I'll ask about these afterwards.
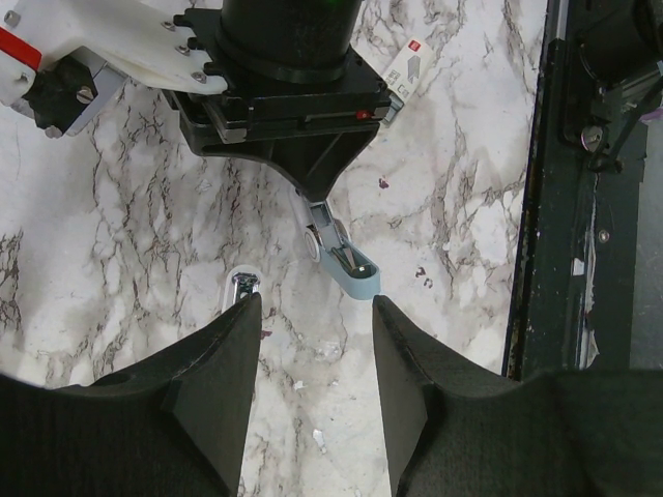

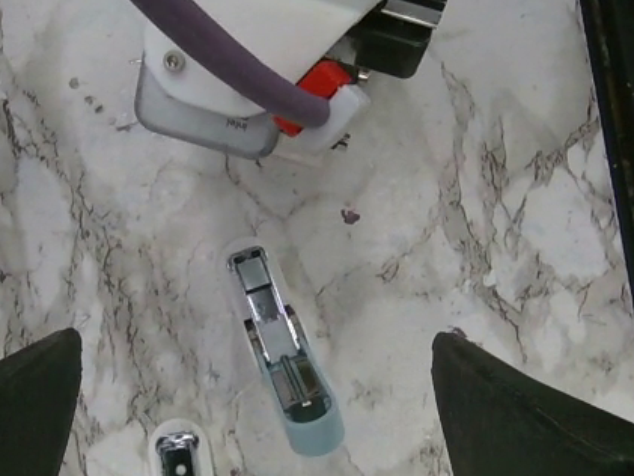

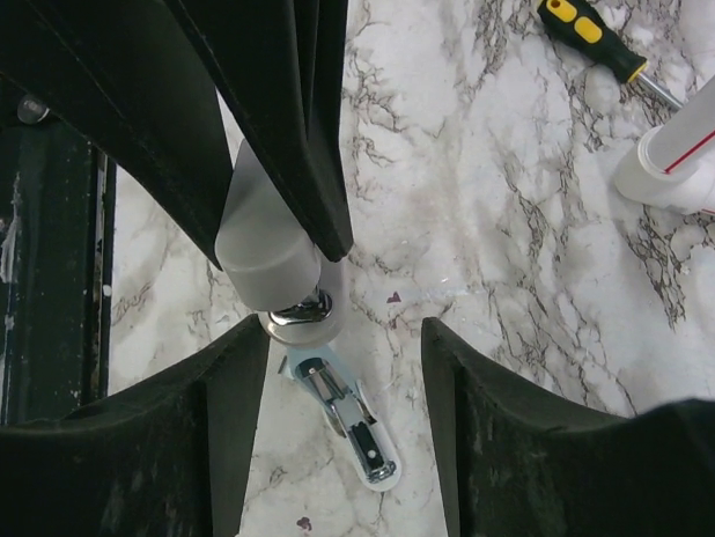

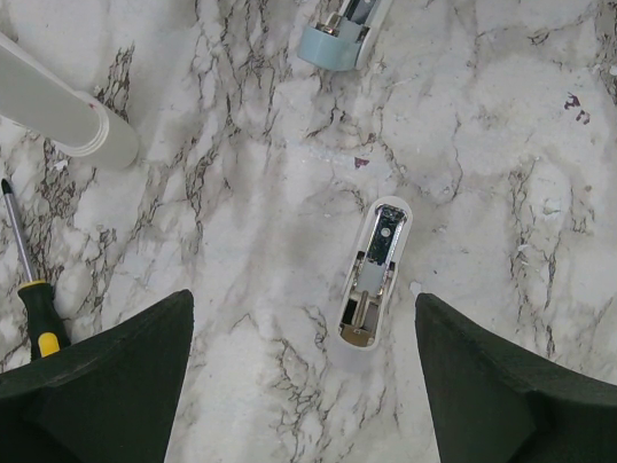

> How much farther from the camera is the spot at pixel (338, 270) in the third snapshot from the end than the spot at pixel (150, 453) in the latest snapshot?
0.182 m
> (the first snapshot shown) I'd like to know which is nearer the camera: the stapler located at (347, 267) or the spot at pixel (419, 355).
The spot at pixel (419, 355)
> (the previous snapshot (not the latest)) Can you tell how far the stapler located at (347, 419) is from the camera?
About 0.274 m
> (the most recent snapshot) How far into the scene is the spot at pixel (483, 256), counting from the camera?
About 0.272 m
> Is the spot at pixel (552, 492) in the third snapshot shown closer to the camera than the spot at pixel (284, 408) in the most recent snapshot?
Yes
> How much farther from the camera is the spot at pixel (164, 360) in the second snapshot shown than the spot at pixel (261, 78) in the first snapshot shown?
0.108 m
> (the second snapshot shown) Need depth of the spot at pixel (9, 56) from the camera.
About 0.297 m
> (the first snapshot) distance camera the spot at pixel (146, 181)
About 0.282 m
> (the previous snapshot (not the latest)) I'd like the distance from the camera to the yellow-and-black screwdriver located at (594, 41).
About 0.299 m
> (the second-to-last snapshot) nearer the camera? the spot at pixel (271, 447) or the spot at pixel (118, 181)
The spot at pixel (271, 447)
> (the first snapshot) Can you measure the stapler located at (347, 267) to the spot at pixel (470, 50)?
About 0.257 m
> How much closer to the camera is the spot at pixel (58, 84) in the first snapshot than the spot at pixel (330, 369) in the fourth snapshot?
0.130 m
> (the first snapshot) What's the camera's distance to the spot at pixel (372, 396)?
About 0.316 m
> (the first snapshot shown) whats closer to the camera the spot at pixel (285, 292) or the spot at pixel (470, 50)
The spot at pixel (285, 292)
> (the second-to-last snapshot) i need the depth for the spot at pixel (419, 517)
About 0.273 m
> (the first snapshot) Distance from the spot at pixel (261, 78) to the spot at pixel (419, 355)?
About 0.132 m
